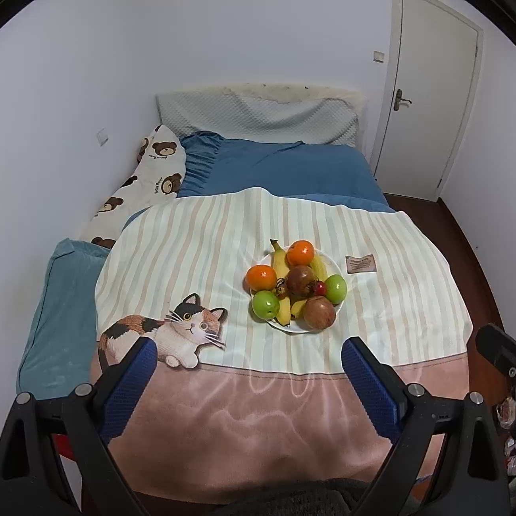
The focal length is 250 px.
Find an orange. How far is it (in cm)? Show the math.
Location: (260, 276)
Edge pixels: (245, 279), (276, 276)
Size in the image = sqrt((276 - 245)^2 + (279 - 276)^2) = 31 px
True size: about 6.1 cm
Depth = focal length * true size / size in the image = 250 * 6.1 / 31 = 49.2 cm
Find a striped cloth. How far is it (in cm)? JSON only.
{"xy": [185, 246], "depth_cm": 55.9}
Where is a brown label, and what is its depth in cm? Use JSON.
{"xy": [364, 264], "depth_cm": 50.1}
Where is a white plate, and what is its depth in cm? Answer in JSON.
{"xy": [298, 326], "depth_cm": 46.1}
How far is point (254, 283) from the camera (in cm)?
47.7
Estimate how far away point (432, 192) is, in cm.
188.5
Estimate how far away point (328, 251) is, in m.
0.54
